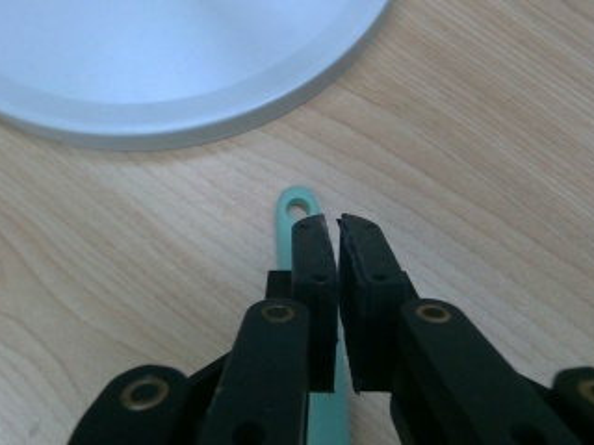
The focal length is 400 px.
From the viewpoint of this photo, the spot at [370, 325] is 8 centimeters away.
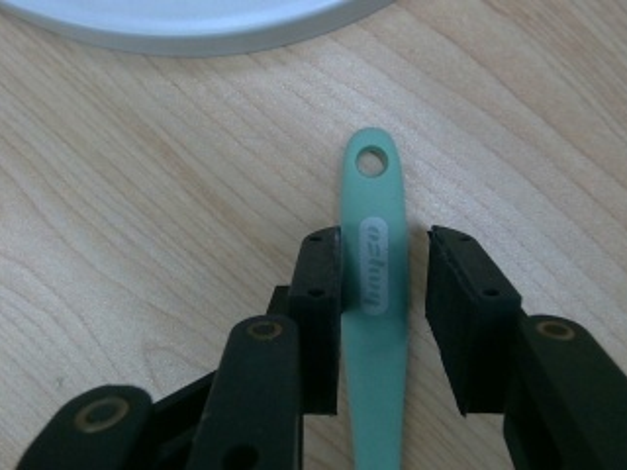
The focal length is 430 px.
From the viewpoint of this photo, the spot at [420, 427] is 12 centimeters away.
